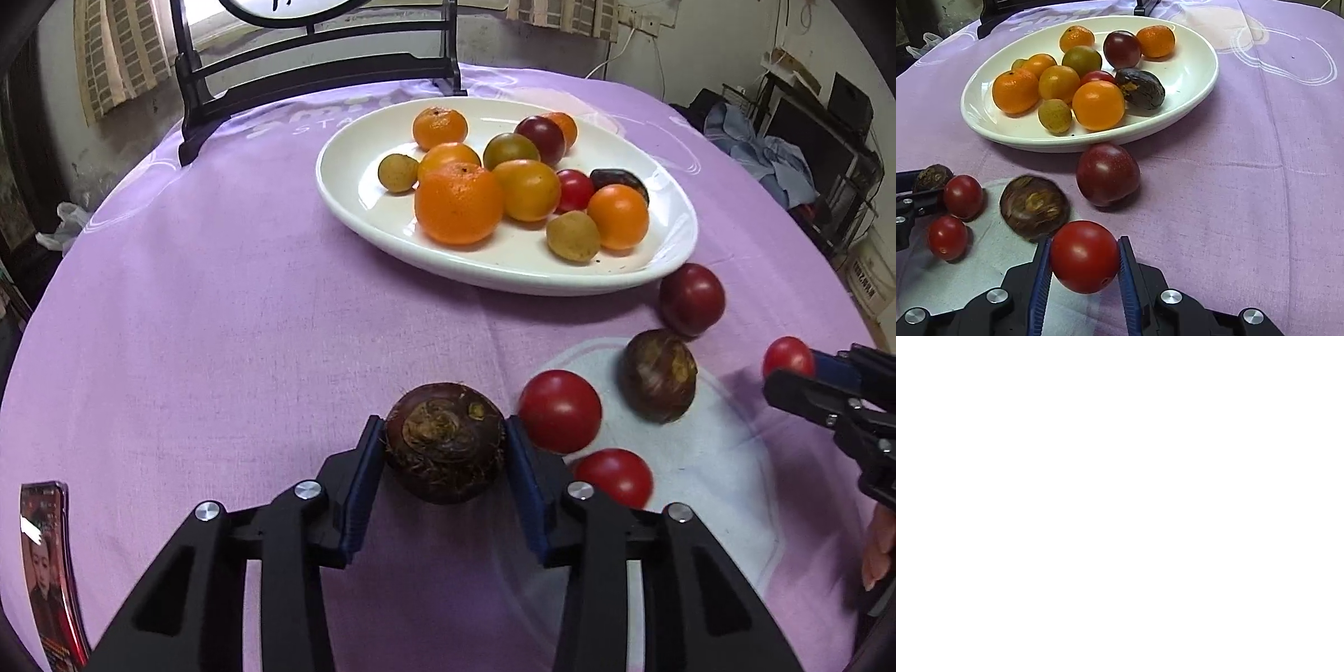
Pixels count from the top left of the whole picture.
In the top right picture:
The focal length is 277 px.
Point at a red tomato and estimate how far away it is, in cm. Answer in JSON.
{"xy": [1083, 257], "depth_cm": 10.2}
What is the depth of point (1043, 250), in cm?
10.6
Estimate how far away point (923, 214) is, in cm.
17.3
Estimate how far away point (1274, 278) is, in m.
0.121
